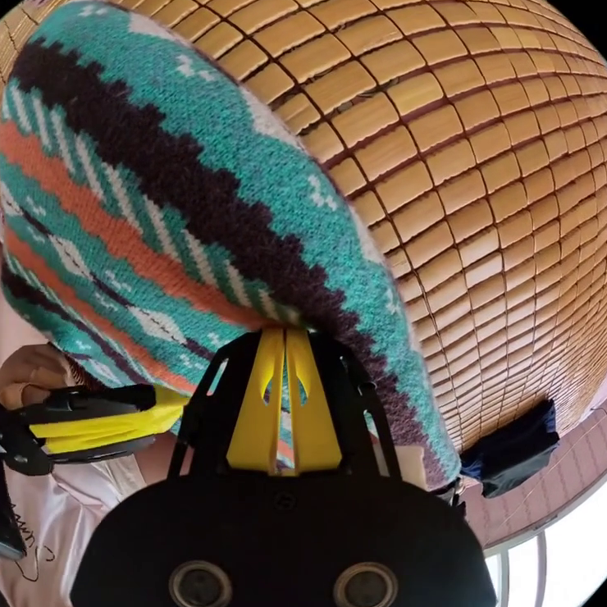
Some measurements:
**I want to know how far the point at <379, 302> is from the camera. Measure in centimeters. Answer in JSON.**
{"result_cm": 12.8}

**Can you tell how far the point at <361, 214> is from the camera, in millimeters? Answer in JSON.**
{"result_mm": 143}

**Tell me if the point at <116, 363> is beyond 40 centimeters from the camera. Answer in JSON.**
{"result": false}

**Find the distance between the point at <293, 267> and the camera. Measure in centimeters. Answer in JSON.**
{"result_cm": 11.3}

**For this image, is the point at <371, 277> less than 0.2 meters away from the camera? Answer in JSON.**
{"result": true}

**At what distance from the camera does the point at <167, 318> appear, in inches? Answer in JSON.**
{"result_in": 5.7}

